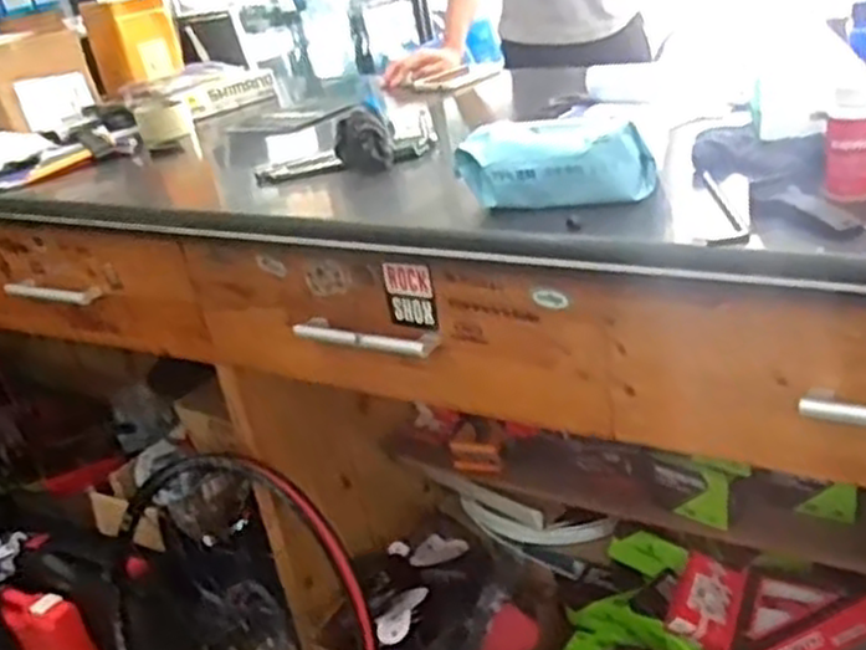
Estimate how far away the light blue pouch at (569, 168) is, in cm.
87.3
